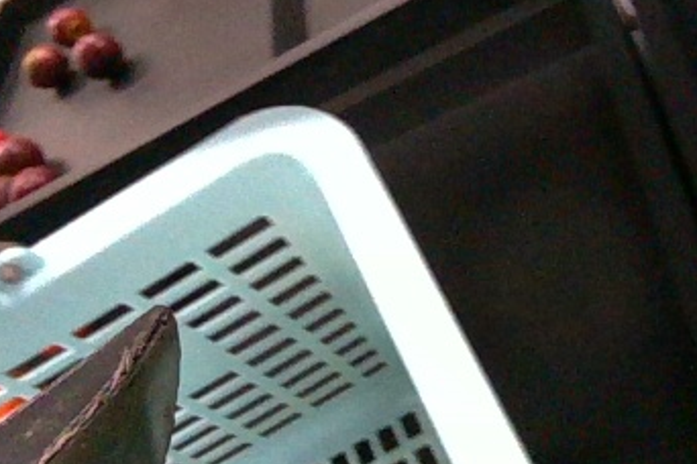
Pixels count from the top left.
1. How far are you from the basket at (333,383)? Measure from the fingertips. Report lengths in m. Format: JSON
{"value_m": 0.314}
